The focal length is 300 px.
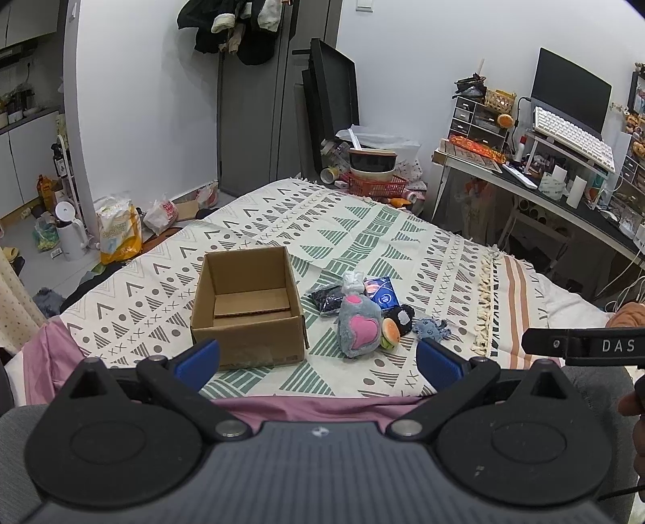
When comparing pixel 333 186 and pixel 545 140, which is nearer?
pixel 545 140

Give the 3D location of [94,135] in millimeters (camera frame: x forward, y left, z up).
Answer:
(994, 1037, 614)

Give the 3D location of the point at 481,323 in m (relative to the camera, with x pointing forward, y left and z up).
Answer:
(0.539, -0.327, -0.112)

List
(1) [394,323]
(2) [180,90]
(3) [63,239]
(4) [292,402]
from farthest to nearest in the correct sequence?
1. (2) [180,90]
2. (3) [63,239]
3. (1) [394,323]
4. (4) [292,402]

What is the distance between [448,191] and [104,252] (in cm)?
158.2

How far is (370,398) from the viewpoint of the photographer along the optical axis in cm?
39.6

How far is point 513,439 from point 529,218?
114.9cm

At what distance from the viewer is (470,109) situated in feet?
2.871

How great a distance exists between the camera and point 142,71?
1038mm

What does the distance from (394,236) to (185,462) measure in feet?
2.486

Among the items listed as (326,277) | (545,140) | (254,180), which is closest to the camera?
(326,277)

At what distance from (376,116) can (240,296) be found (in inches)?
41.40

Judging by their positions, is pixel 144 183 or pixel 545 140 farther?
pixel 144 183

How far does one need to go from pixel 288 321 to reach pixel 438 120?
3.612ft

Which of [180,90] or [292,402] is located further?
[180,90]

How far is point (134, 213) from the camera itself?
4.031 ft

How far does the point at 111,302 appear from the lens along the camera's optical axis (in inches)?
19.43

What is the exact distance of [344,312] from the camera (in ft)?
1.460

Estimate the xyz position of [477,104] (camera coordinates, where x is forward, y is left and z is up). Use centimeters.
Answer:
(85.5, -56.8, 59.2)

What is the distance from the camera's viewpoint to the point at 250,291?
1.851ft

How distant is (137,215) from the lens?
1.265 meters

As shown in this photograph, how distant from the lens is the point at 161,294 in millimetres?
539

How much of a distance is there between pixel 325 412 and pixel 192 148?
66.54 inches
